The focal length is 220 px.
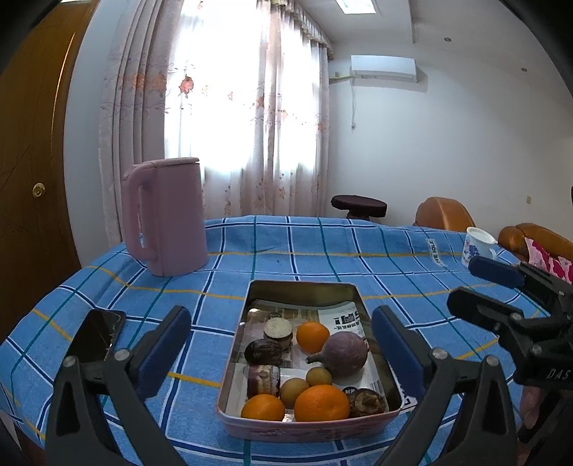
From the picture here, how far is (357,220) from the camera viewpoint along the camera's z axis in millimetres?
531

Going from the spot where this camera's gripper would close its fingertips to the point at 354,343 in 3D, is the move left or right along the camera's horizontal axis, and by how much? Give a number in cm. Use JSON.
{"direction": "right", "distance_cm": 7.1}

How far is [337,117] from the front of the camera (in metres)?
2.319

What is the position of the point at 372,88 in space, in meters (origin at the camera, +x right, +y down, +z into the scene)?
(1.111, -1.886, 1.971)

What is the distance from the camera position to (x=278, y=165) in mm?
1674

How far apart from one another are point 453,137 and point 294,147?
6.241 ft

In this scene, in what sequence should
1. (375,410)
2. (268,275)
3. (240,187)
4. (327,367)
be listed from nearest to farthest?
(375,410) → (327,367) → (268,275) → (240,187)

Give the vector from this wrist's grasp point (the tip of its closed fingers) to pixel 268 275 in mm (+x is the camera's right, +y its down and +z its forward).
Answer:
(-21, 21, 262)

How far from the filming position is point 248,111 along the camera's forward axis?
1246 mm

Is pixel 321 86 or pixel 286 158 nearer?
pixel 286 158

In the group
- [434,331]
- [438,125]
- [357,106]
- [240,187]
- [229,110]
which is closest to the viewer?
[434,331]

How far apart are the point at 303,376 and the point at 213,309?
159 millimetres

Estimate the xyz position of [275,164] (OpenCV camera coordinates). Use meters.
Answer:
(-0.037, -0.627, 1.630)

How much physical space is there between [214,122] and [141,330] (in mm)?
1172

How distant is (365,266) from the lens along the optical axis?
43.6 centimetres

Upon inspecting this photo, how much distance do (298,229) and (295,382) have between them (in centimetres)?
37.3

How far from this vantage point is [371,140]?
223.1 centimetres

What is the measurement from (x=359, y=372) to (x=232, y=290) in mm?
227

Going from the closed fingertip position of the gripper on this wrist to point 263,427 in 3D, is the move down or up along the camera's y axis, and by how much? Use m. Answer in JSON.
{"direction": "down", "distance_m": 0.097}

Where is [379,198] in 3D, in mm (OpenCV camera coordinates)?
(1194, -564, 2394)

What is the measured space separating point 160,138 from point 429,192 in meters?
2.601

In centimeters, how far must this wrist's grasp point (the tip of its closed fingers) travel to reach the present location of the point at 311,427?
9.9

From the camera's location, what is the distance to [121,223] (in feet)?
2.378

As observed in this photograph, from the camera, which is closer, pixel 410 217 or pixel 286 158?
pixel 286 158

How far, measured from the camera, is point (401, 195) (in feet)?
7.394

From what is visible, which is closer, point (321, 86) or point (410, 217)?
point (321, 86)

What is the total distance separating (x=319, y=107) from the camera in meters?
2.028
